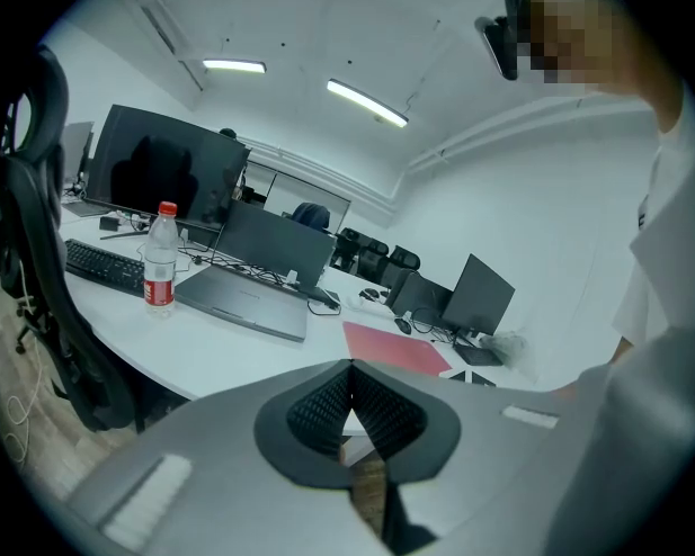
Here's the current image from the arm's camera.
Question: Farther one, pixel (377, 266) or pixel (439, 193)?
Answer: pixel (439, 193)

Question: Which object lies further away from the lens, pixel (434, 170) or pixel (332, 218)?
Answer: pixel (332, 218)

Question: Give me the depth of pixel (388, 169).
Answer: 299cm

Question: Distance from camera to pixel (283, 158): does it exceed 500cm? (Y/N)
Answer: N

Question: please estimate depth for pixel (286, 213)
Answer: 319cm

Question: Estimate the true distance between pixel (283, 158) and pixel (286, 213).
Answer: 111cm

Question: Determine the distance from pixel (439, 193) to pixel (434, 170).
Answer: 76cm

